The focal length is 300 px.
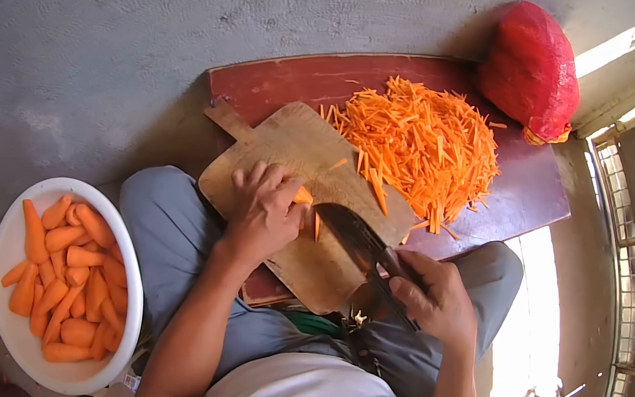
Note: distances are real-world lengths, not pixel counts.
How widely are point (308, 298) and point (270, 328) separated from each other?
0.075m

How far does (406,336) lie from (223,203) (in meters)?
0.366

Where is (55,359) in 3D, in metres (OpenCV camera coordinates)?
(-0.454, 0.277, 0.316)

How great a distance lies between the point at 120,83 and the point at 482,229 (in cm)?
77.5

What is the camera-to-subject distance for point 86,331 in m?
0.392

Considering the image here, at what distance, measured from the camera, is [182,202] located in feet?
1.307

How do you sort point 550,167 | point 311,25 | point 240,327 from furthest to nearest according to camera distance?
point 550,167, point 311,25, point 240,327

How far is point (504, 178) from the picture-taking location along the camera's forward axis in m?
0.586

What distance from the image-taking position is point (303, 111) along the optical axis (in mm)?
500

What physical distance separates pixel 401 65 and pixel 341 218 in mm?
414

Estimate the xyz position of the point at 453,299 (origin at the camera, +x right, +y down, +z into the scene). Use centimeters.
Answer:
(15.7, 10.9, 30.2)

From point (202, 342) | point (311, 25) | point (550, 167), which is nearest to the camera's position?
point (202, 342)

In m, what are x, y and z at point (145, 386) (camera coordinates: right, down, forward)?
(-0.214, 0.238, 0.280)

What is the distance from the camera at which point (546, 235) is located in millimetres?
1088

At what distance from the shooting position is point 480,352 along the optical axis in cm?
40.9

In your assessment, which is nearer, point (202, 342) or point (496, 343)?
point (202, 342)

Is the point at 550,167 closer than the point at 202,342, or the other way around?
the point at 202,342

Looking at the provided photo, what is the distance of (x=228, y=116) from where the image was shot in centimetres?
48.1

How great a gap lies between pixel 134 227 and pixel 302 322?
36.7cm

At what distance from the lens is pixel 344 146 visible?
19.56 inches

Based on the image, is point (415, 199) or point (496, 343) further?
point (496, 343)

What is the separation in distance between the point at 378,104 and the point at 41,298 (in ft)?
2.432

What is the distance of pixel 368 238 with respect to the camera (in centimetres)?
37.0
